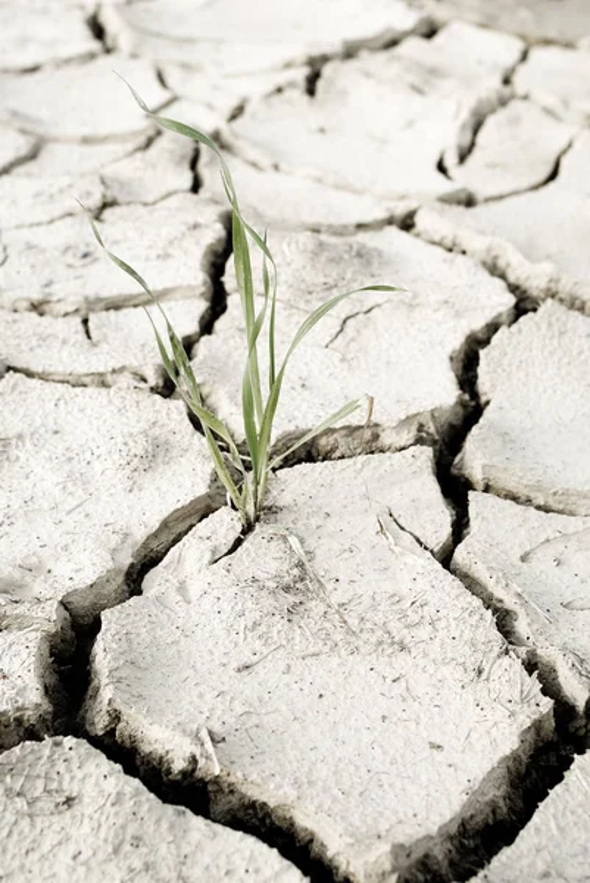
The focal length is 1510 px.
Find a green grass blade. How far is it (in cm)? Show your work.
Location: (247, 317)
Endpoints: (236, 214), (253, 458)
Apparent span = √((253 - 236)² + (458 - 214)²) = 245 px
Actual span ≈ 9.3 cm
Depth = focal length · actual span / apparent span = 1510 · 9.3 / 245 = 57.3 cm
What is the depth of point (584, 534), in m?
0.61
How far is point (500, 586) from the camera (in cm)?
58.0
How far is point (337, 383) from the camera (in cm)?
68.7
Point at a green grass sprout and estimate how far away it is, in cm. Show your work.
Location: (259, 327)
Endpoints: (193, 128), (255, 521)
Apparent span = √((255 - 193)² + (521 - 128)²) = 398 px
Actual span ≈ 15.8 cm
Depth = focal length · actual span / apparent span = 1510 · 15.8 / 398 = 59.9 cm
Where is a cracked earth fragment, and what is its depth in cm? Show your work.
Location: (325, 668)
Endpoints: (109, 611), (542, 735)
Apparent span = √((542 - 109)² + (735 - 611)²) = 450 px
Actual span ≈ 16.3 cm
Depth = focal length · actual span / apparent span = 1510 · 16.3 / 450 = 54.7 cm
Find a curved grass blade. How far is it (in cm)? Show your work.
Location: (183, 371)
Endpoints: (77, 200), (242, 515)
Apparent span = √((242 - 77)² + (515 - 200)²) = 356 px
Actual span ≈ 14.0 cm
Depth = focal length · actual span / apparent span = 1510 · 14.0 / 356 = 59.4 cm
